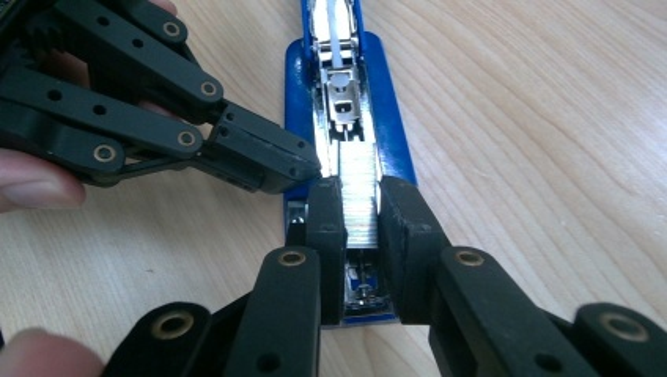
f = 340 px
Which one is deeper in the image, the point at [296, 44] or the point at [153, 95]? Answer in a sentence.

That would be the point at [296, 44].

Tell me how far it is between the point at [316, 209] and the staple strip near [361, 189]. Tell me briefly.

Best guess: 2 centimeters.

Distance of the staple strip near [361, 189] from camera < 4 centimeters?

No

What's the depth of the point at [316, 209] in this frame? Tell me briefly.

Roughly 8 centimeters.

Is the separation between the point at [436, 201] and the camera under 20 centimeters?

Yes

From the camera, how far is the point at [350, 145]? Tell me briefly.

Estimated at 10 centimeters.

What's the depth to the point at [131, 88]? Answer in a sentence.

I'd say 12 centimeters.

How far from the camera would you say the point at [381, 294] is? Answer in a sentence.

The depth is 10 centimeters.

